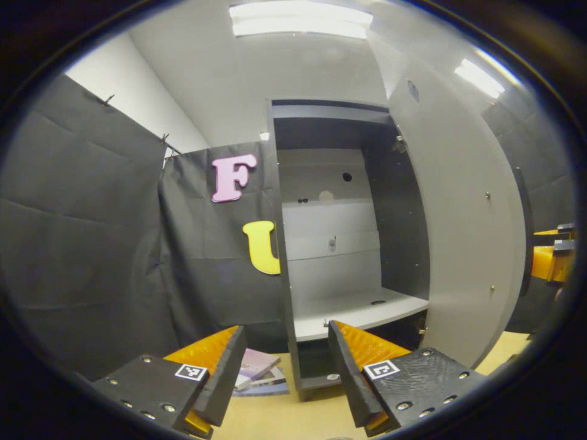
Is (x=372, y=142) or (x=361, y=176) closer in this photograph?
(x=372, y=142)

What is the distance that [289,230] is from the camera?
0.681 m

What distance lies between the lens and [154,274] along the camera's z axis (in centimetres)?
77.5

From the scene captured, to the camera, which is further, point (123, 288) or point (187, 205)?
point (187, 205)

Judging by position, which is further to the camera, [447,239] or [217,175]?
[217,175]

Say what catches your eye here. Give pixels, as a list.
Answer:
- long rectangular ceiling light panel (300, 18)
- light wooden tabletop (282, 418)
- plain white wall (134, 91)

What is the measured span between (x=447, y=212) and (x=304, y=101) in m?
0.496

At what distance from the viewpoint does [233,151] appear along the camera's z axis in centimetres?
116.7

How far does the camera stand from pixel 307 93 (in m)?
1.958

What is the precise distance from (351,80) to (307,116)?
2132mm

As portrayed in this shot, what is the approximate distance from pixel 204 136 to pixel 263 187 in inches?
91.81

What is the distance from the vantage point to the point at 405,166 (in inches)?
19.47

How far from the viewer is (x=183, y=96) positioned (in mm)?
1707

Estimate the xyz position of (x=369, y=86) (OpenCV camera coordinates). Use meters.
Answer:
(0.982, -1.895, 1.763)

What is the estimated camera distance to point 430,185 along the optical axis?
0.393m

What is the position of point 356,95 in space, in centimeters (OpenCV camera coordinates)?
(84.3, -183.4, 195.0)

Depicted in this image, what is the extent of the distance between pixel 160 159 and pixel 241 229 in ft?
2.611

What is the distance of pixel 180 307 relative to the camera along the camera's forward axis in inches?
31.68
